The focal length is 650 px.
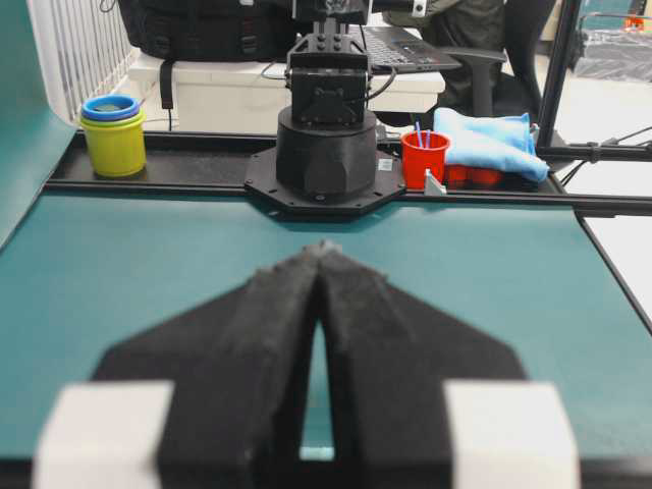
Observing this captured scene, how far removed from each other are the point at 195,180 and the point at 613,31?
3.463 m

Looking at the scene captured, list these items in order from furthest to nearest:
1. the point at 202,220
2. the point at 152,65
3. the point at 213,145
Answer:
the point at 152,65
the point at 213,145
the point at 202,220

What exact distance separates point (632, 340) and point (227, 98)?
0.846 meters

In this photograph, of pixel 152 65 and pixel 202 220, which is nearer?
pixel 202 220

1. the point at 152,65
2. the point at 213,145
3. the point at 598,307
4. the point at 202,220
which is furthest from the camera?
the point at 152,65

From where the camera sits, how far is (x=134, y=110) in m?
0.685

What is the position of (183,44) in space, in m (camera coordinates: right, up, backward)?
(-0.231, 0.346, -1.144)

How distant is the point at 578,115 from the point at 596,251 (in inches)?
93.01

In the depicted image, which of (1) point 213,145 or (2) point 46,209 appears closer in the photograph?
(2) point 46,209

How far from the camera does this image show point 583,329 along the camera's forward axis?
0.512 meters

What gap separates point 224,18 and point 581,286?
805 mm

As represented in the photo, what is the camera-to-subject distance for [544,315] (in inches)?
20.69

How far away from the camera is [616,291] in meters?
0.560

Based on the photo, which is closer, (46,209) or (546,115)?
(46,209)

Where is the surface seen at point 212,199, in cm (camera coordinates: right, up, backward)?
(-10.6, 4.3, -67.2)

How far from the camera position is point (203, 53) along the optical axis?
115.4 cm

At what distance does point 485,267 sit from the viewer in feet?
1.913

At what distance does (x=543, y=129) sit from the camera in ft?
2.651

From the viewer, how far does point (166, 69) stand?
1.132m

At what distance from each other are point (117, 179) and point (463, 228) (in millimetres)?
368

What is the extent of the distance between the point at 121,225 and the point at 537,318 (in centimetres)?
38.8

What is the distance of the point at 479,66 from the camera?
1672 millimetres

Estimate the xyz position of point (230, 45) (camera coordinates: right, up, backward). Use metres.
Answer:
(-0.149, 0.347, -1.151)
